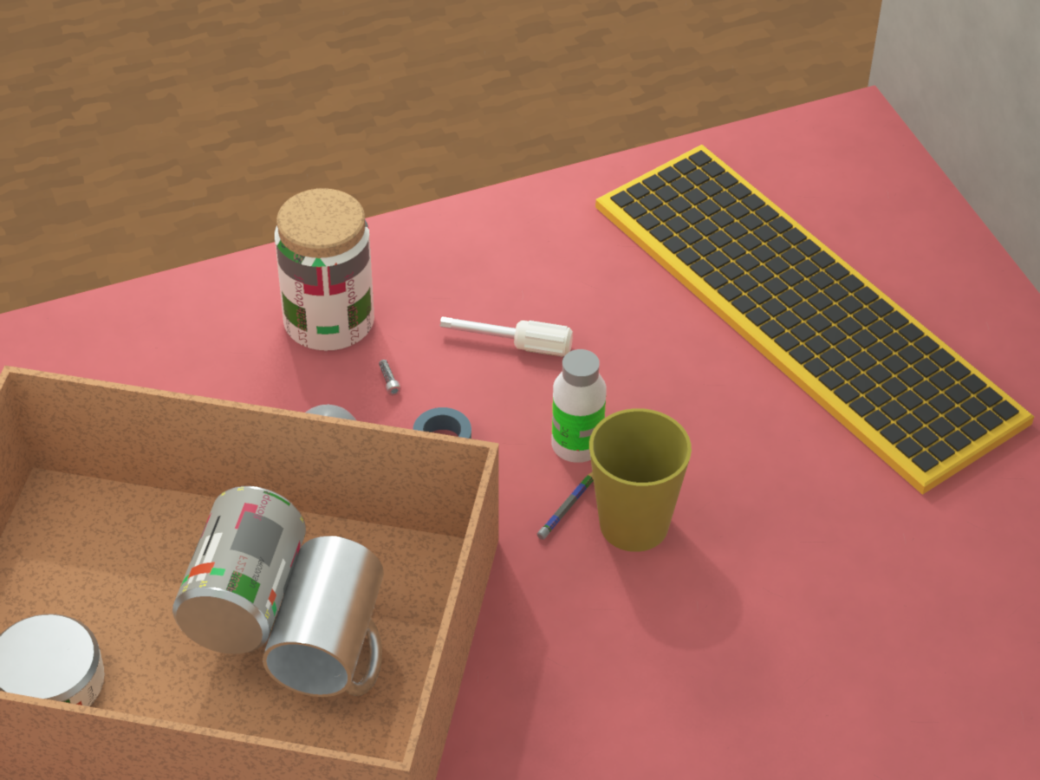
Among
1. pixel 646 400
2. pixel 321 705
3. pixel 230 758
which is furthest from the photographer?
pixel 646 400

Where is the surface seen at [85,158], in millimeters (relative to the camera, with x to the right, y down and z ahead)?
(-649, -346, 3194)

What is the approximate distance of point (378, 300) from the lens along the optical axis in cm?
191.8

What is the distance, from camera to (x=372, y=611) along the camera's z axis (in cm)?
161.2

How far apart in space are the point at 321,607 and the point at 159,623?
0.565 ft

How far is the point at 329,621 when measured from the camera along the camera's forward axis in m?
1.564

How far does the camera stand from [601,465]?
5.627ft

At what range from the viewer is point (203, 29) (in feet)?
11.167

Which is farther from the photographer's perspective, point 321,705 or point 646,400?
point 646,400

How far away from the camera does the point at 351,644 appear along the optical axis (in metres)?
1.569

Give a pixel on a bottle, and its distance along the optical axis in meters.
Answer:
(577, 405), 1.740 meters

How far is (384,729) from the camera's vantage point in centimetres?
160.9

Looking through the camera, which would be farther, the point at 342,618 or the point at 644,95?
the point at 644,95

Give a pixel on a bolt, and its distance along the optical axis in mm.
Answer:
(389, 379), 1840 mm

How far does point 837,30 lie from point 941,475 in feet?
5.824

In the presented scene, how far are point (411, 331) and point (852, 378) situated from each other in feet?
1.272

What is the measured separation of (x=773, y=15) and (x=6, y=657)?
7.070 feet

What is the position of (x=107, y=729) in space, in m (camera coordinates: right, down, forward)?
(-0.286, 0.236, 1.486)

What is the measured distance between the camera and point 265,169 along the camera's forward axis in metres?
3.181
